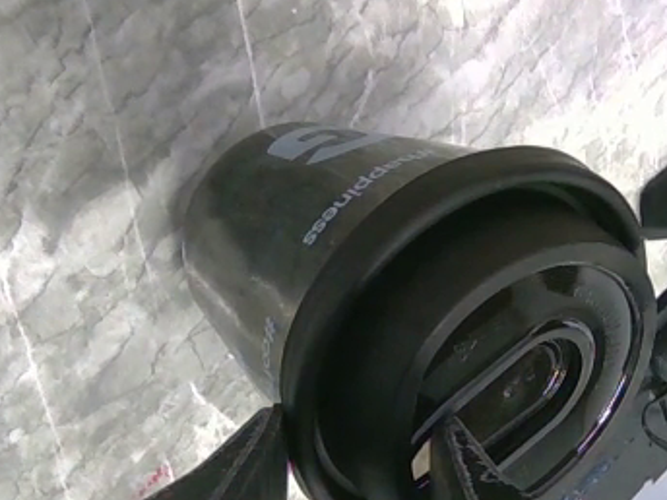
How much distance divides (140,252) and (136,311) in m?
0.02

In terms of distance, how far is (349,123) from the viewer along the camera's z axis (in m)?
0.24

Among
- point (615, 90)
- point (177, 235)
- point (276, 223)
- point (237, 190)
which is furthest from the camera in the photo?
point (615, 90)

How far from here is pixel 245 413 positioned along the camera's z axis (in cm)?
24.9

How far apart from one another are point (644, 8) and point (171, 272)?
0.21 metres

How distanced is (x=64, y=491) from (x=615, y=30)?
0.821 ft

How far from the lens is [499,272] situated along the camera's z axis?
125 millimetres

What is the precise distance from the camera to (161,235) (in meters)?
0.21

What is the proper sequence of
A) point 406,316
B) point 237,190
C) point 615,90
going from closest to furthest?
1. point 406,316
2. point 237,190
3. point 615,90

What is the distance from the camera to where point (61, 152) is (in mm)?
192

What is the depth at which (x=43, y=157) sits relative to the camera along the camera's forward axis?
191mm

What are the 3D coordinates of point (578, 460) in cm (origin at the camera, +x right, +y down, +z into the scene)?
(5.6, 4.8, 16.6)

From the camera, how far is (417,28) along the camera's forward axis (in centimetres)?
23.9

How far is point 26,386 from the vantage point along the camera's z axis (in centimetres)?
20.5

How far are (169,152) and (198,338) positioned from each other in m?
0.06

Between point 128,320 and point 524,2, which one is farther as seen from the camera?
point 524,2

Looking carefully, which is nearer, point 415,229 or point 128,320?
point 415,229

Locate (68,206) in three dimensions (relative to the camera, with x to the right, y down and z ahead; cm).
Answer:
(-6.6, -1.0, 19.7)

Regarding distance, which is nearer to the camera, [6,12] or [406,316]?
[406,316]

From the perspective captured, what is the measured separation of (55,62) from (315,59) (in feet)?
0.23

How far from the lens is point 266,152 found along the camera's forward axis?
0.19 m

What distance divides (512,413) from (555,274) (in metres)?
0.03

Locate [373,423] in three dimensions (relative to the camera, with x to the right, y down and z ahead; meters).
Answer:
(0.007, 0.030, 0.128)
